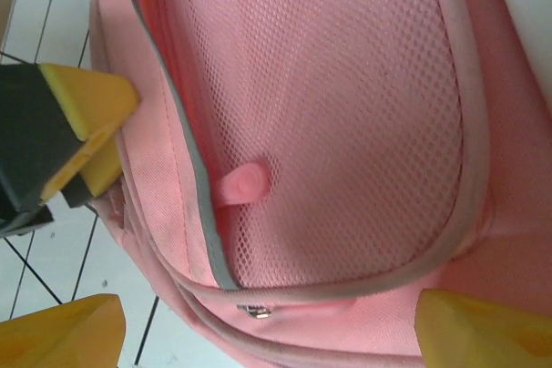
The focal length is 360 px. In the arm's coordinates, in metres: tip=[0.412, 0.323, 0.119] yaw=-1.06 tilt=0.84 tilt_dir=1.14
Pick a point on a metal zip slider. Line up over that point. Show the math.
Metal zip slider: pixel (257, 311)
Spot straight below the gripper: (293, 304)
Offset right in the picture ≈ -0.018 m
Offset up in the picture ≈ -0.006 m
Picture right, in the arm's axes = (cos(yaw), sin(yaw)) = (cos(-1.06), sin(-1.06)) = (0.489, -0.872)
Picture up, in the arm's axes = (-sin(yaw), cos(yaw)) = (0.872, 0.489)
Move = offset right × picture right + offset up × picture up = -0.018 × (0.489, -0.872) + (-0.006) × (0.872, 0.489) = (-0.014, 0.013) m
New position = tip + move = (0.412, 0.323) + (-0.014, 0.013) = (0.398, 0.336) m
Distance to move = √((-0.014)² + 0.013²) = 0.019 m
Lined up before moving (within 0.02 m)? 0.019 < 0.02, so yes
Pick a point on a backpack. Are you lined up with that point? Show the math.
Backpack: pixel (336, 140)
Spot straight below the gripper: (293, 304)
Offset right in the picture ≈ 0.017 m
Offset up in the picture ≈ 0.045 m
Picture right, in the arm's axes = (cos(yaw), sin(yaw)) = (cos(-1.06), sin(-1.06)) = (0.489, -0.872)
Picture up, in the arm's axes = (-sin(yaw), cos(yaw)) = (0.872, 0.489)
Move = offset right × picture right + offset up × picture up = 0.017 × (0.489, -0.872) + 0.045 × (0.872, 0.489) = (0.048, 0.007) m
New position = tip + move = (0.412, 0.323) + (0.048, 0.007) = (0.460, 0.330) m
Distance to move = √(0.048² + 0.007²) = 0.049 m
Lined up (within 0.02 m)? 0.049 ≥ 0.02, so no
